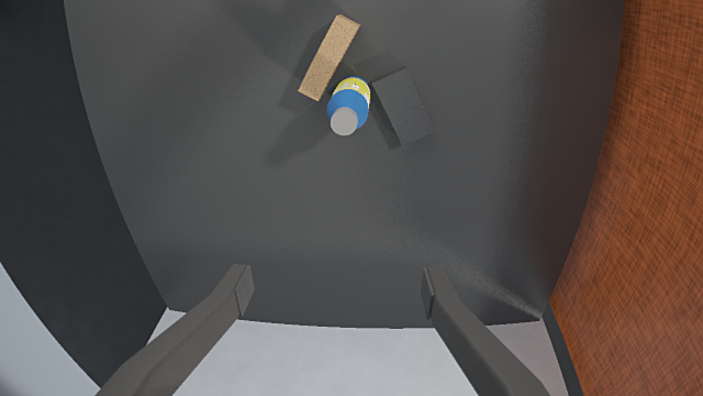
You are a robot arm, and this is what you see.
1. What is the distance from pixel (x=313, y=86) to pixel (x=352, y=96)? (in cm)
About 8 centimetres
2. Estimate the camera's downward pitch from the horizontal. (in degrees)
About 58 deg
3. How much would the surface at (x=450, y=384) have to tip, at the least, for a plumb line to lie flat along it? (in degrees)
About 0 deg
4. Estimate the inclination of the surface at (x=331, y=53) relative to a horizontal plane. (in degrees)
About 0 deg
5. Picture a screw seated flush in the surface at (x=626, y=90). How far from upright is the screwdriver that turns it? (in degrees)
About 90 deg
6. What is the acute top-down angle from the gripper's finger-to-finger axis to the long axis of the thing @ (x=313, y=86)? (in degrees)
About 61 deg
